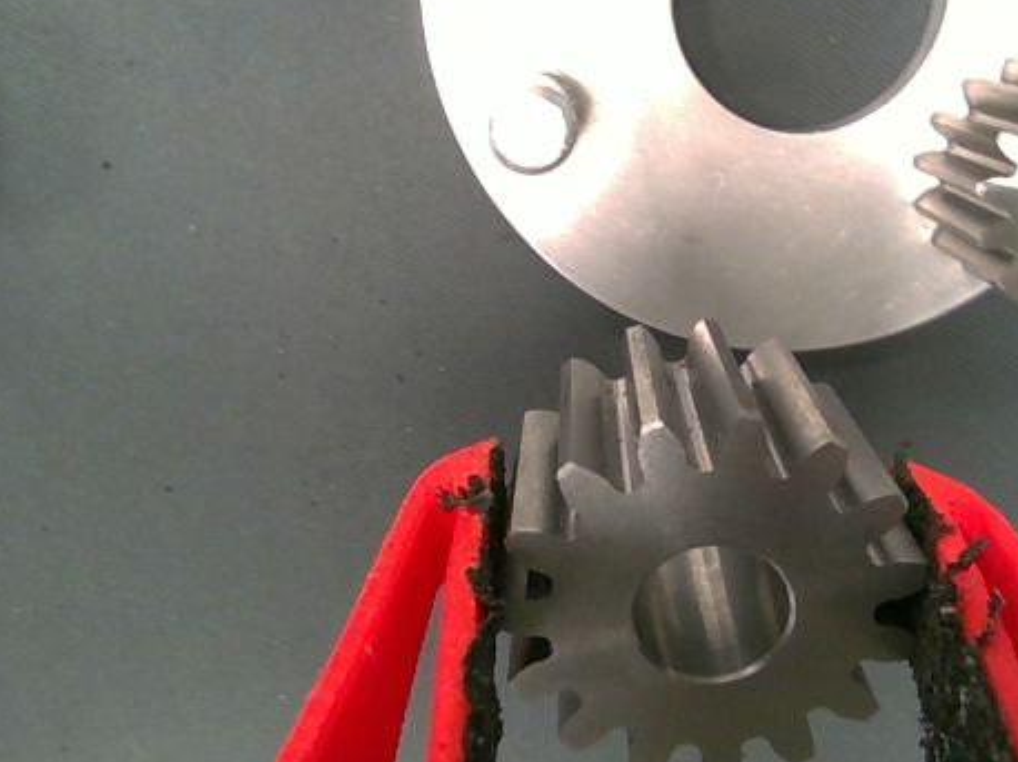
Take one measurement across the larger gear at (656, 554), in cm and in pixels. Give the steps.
Actual size ≈ 3.9 cm
Edge pixels: (510, 559), (916, 547)
Apparent size = √((916 - 510)² + (559 - 547)²) = 406 px
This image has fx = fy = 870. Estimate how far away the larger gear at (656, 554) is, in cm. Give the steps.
Distance = focal length × actual size / apparent size = 870 × 3.9 / 406 = 8.4 cm
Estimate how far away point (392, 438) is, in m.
0.189
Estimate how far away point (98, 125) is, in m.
0.168
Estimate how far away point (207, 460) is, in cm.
18.8
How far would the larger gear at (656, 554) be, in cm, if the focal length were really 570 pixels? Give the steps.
Distance = focal length × actual size / apparent size = 570 × 3.9 / 406 = 5.5 cm
